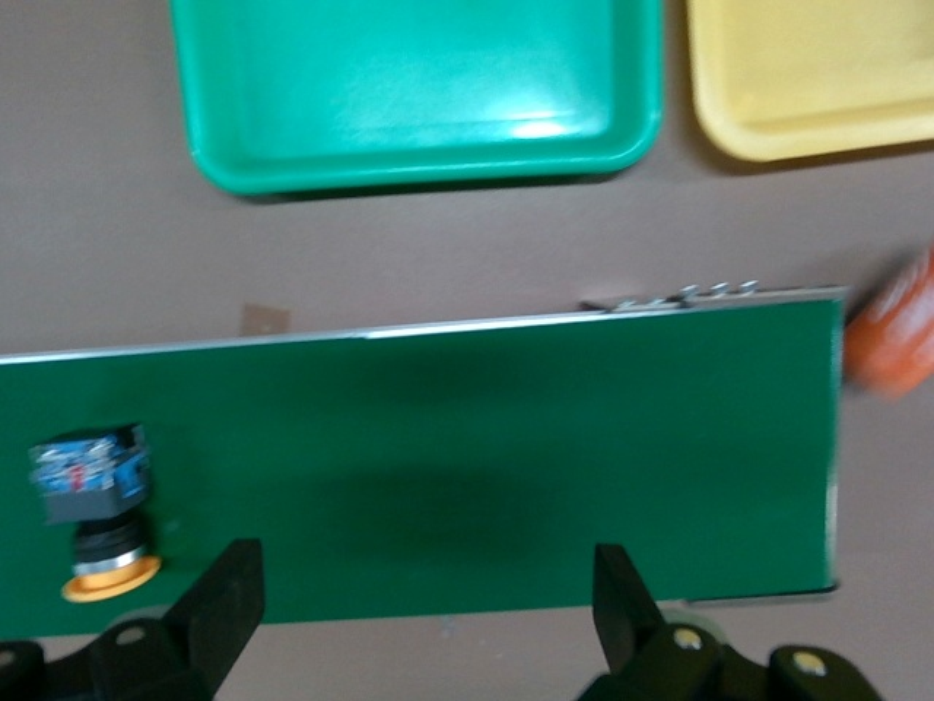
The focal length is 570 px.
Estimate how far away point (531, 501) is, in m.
0.281
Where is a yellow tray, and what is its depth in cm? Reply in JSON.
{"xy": [796, 76], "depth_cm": 30.9}
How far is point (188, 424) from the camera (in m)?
0.275
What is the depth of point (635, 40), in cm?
29.4
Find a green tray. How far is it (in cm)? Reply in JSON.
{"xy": [310, 94], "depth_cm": 31.7}
